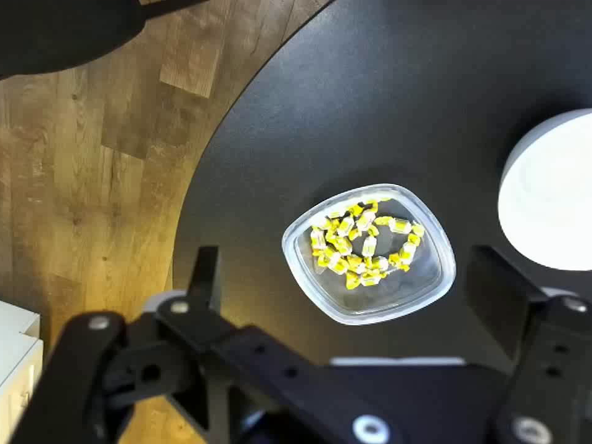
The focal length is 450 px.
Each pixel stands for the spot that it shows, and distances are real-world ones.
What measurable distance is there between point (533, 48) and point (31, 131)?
1358mm

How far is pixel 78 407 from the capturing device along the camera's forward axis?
0.258ft

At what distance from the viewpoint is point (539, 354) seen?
0.09 meters

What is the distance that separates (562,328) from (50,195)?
1592 millimetres

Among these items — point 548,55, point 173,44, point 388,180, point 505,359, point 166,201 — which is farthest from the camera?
point 166,201

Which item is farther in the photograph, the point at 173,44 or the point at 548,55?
the point at 173,44

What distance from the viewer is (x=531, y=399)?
78mm

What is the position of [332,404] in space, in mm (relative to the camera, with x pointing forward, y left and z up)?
(74, -6, -30)

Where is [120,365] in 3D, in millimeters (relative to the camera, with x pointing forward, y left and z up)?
(104, 42, -34)

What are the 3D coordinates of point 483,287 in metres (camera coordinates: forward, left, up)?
(0.153, -0.061, -0.021)

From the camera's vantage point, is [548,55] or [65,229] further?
[65,229]

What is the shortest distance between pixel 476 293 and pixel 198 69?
115.7 centimetres

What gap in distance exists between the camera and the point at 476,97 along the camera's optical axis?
0.47m

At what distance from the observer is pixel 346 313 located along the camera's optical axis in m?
0.59

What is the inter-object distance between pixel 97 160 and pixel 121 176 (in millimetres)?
83

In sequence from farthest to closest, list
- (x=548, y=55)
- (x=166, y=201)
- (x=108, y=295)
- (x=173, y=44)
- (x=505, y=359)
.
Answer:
1. (x=108, y=295)
2. (x=166, y=201)
3. (x=173, y=44)
4. (x=505, y=359)
5. (x=548, y=55)

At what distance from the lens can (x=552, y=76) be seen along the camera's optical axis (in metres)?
0.45

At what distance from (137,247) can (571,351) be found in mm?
1530

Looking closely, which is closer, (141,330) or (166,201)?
(141,330)

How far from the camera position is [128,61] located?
119.0 centimetres

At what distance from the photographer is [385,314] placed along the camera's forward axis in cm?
57.5

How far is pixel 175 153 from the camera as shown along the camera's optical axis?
1.31 m
